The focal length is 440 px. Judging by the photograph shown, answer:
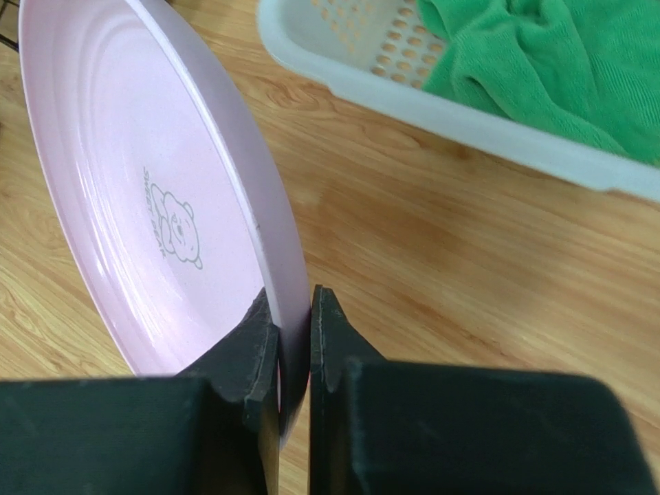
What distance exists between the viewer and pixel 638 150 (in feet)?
0.826

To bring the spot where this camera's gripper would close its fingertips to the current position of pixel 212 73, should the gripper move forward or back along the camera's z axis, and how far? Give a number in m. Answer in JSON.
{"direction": "back", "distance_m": 0.047}

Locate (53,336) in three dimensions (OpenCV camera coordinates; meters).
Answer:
(-0.256, 0.083, 0.389)

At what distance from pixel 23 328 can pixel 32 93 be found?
29.4 centimetres

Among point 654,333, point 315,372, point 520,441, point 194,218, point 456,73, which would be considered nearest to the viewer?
point 520,441

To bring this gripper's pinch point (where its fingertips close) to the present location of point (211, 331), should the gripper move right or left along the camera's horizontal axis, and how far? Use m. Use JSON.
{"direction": "left", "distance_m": 0.040}

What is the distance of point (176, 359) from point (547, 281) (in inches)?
9.46

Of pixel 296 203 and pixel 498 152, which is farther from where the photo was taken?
pixel 296 203

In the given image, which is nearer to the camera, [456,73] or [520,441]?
[520,441]

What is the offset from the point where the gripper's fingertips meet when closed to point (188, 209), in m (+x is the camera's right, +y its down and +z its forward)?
(-0.046, -0.032, 0.032)

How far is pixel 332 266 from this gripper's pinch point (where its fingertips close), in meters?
0.188

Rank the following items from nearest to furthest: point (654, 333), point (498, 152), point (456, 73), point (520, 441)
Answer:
1. point (520, 441)
2. point (498, 152)
3. point (456, 73)
4. point (654, 333)

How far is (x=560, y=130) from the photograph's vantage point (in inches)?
9.40

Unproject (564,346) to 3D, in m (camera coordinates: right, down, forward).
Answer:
(0.152, 0.064, 0.301)

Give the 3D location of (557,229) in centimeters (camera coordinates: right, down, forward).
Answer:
(15.0, -1.2, 30.6)

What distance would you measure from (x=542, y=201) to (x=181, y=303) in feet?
0.800

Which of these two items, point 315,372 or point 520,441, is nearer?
point 520,441

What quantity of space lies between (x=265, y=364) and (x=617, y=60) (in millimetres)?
273

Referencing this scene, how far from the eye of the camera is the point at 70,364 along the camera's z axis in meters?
0.383

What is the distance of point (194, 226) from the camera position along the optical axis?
18.1 cm

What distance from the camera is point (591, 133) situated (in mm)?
237

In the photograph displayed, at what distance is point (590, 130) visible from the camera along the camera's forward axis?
0.778ft

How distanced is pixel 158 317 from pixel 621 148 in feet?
0.835

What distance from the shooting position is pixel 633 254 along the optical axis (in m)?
0.296

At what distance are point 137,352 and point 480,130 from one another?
0.203m

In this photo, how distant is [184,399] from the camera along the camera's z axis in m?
0.033

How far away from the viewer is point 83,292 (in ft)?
1.261
